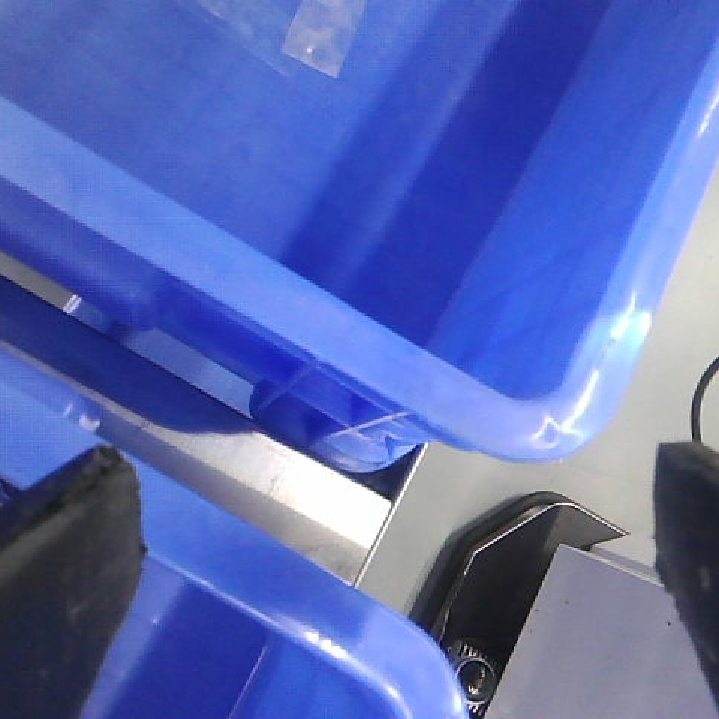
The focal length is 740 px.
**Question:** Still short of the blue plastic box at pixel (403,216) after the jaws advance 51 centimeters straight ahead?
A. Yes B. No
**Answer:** B

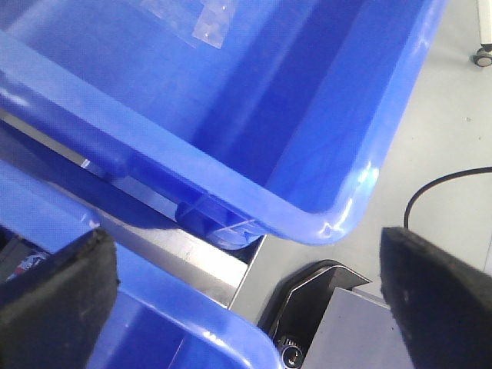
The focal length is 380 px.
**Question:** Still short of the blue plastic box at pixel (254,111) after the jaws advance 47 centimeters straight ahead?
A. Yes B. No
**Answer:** B

